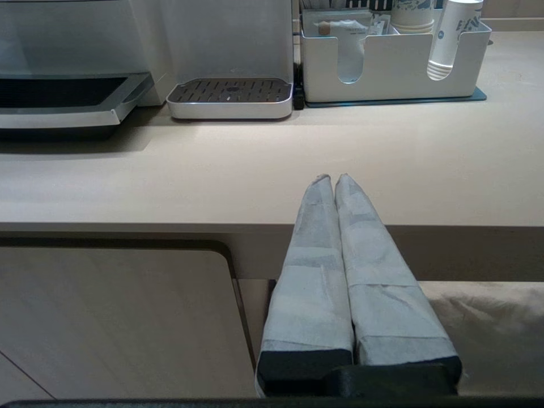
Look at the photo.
Prompt: Check: the spot at pixel (520, 344) nearer than 2 m to camera? Yes or no?
Response: Yes

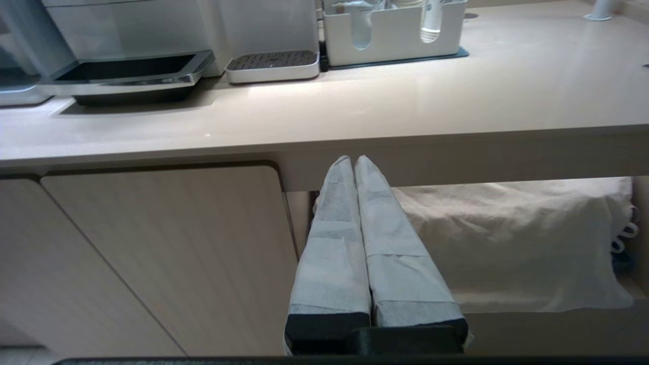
Prompt: Check: the spot at pixel (495, 172) nearer than 1 m to camera? Yes or no?
Response: Yes

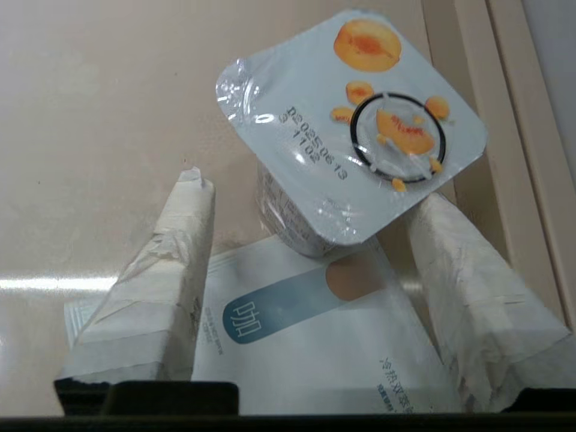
Prompt: Check: the spot at pixel (242, 193) nearer than 0.075 m to camera? Yes or no?
Response: No

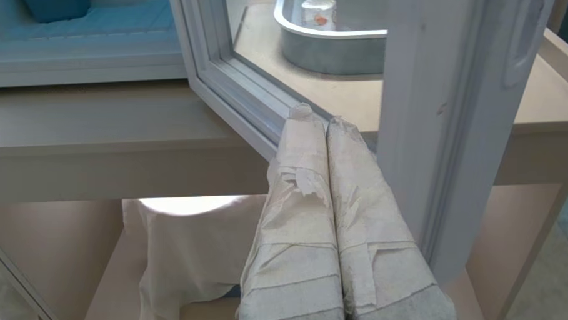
Prompt: Check: the spot at pixel (149, 189) nearer than 0.95 m to camera? Yes or no?
Response: Yes

